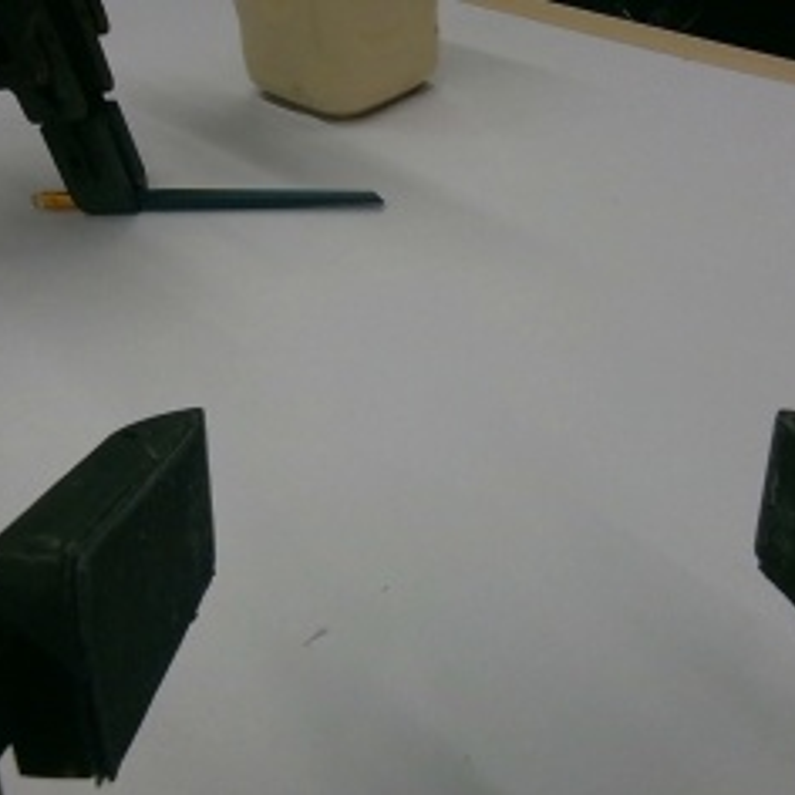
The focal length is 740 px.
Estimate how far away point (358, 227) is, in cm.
28.9
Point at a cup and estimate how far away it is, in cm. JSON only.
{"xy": [341, 55], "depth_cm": 33.5}
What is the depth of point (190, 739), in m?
0.147
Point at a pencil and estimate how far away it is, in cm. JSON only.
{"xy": [257, 200], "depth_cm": 30.0}
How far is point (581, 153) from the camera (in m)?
0.332
